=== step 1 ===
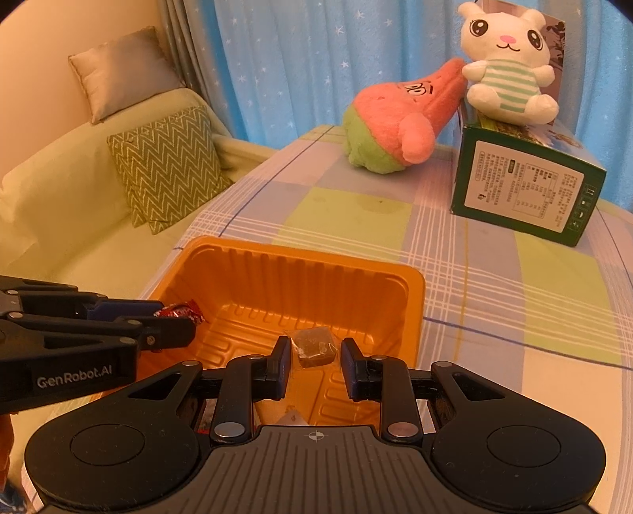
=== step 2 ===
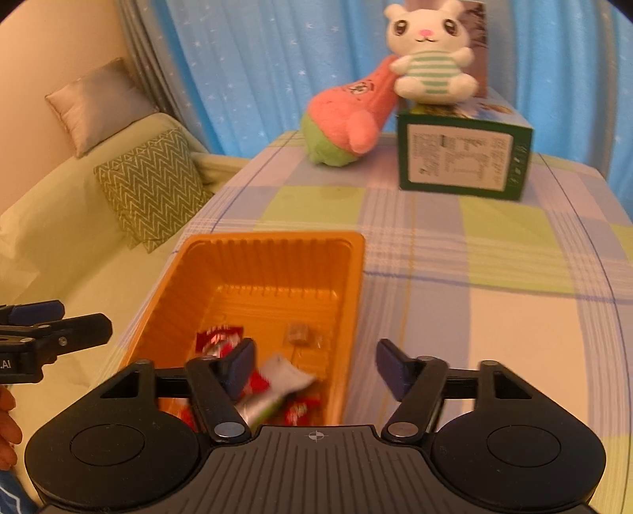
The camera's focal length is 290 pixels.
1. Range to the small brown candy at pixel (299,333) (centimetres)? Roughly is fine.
Depth: 29 centimeters.
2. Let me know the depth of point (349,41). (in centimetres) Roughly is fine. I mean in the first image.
Its depth is about 60 centimeters.
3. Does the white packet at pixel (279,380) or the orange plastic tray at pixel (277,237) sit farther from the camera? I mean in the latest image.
The orange plastic tray is further.
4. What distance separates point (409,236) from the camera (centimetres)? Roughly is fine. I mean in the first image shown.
Approximately 34 centimeters.
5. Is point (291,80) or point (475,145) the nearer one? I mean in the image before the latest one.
Going with point (475,145).
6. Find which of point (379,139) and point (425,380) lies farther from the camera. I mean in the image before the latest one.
I'd go with point (379,139).
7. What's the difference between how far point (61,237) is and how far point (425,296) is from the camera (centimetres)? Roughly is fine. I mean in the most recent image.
Roughly 54 centimeters.
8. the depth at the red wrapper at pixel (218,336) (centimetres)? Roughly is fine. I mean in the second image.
Approximately 30 centimeters.
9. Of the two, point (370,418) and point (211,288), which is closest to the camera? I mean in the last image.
Point (370,418).
